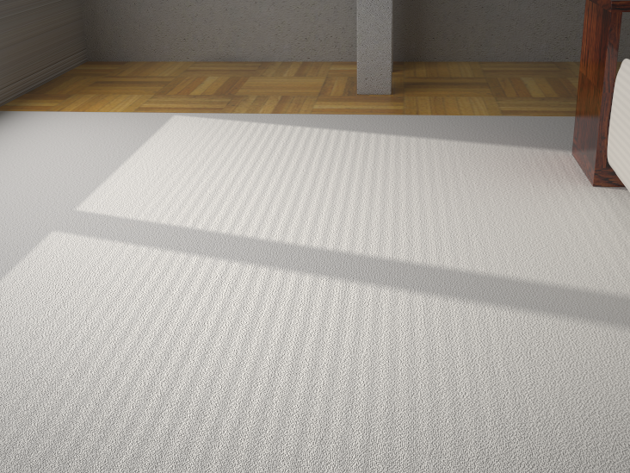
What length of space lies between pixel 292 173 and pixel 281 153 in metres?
0.27

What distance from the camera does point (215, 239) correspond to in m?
2.60

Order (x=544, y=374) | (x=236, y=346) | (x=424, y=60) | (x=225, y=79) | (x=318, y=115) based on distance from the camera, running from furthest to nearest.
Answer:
1. (x=424, y=60)
2. (x=225, y=79)
3. (x=318, y=115)
4. (x=236, y=346)
5. (x=544, y=374)

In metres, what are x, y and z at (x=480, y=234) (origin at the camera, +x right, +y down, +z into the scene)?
(0.56, -0.01, 2.61)

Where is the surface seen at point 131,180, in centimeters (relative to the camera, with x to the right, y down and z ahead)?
(-77, -23, 315)

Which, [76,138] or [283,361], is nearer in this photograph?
[283,361]

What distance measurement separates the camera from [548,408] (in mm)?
1767

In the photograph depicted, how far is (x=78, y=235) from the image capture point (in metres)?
2.66

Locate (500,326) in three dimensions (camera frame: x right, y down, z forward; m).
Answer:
(0.49, 0.24, 2.08)

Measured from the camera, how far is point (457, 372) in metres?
1.90

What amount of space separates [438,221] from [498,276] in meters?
0.43

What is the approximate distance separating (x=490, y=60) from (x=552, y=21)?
1.56 ft

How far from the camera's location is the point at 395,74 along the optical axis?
4.87 metres

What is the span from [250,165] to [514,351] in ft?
5.39

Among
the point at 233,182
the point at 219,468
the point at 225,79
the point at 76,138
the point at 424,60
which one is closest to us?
the point at 219,468

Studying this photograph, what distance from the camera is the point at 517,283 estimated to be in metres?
2.29

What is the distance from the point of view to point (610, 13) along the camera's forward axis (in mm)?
2713

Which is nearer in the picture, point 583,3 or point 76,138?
point 76,138

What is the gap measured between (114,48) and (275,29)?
1213 millimetres

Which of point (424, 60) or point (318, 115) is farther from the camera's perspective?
point (424, 60)

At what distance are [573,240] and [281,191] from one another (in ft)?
3.61

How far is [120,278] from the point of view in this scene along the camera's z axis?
236cm

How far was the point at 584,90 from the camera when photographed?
3107mm
